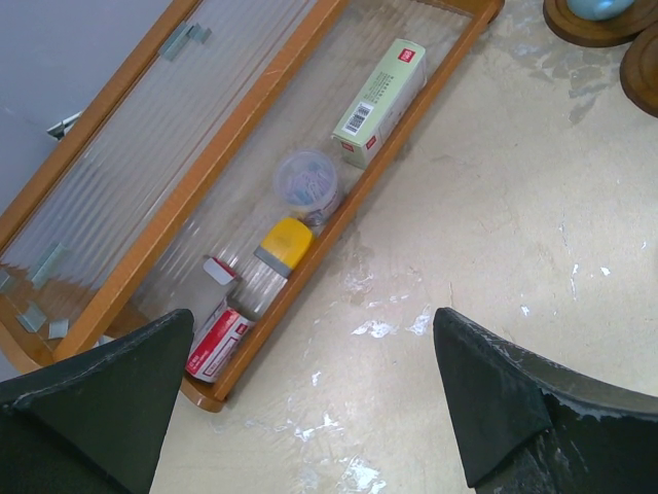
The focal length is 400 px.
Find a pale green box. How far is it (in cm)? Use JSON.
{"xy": [398, 76], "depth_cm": 36.6}
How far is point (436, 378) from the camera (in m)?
0.340
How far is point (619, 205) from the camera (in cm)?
33.8
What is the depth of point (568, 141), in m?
0.366
